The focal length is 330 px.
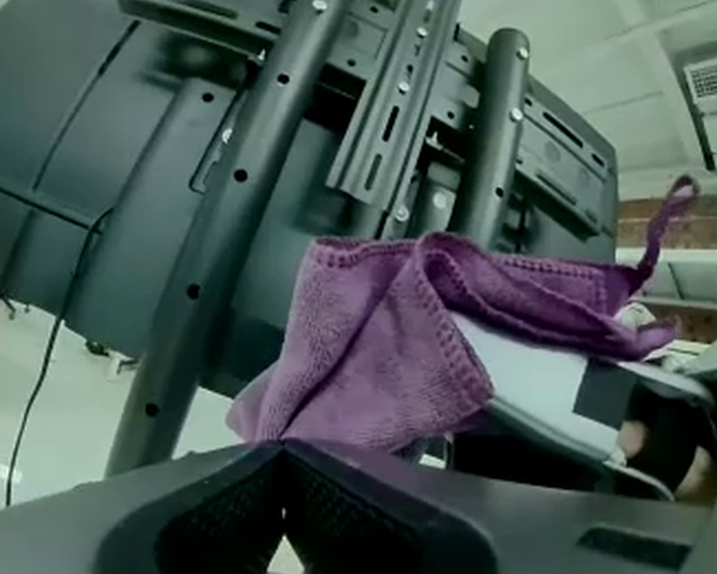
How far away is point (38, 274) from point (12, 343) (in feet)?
8.911

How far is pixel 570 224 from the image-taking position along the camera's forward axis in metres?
0.437

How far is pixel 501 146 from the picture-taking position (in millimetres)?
321

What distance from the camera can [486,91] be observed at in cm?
33.8

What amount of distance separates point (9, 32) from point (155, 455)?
1.994ft

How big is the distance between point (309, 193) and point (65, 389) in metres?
2.449

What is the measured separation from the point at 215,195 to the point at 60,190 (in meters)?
0.214

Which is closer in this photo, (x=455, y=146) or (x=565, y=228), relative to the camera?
(x=455, y=146)

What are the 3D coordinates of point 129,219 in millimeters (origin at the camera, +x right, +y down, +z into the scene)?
(-227, -70, 277)

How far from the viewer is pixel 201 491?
6.6 centimetres

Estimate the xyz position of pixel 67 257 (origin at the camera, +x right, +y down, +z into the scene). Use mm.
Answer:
(-292, -31, 254)

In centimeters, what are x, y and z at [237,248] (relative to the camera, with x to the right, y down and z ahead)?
(-8.8, -2.9, 23.3)

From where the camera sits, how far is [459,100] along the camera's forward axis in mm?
366

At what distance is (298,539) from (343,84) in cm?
38.0

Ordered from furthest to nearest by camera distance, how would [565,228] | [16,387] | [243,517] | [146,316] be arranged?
1. [16,387]
2. [565,228]
3. [146,316]
4. [243,517]

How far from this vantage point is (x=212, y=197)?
228 mm

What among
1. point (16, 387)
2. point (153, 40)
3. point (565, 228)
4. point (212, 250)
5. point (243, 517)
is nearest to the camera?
point (243, 517)

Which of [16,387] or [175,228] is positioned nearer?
[175,228]

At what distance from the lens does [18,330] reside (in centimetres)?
186.3

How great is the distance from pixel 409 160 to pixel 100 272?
332 millimetres

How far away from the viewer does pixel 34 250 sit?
23.9 centimetres

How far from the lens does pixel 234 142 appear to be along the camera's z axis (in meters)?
0.235
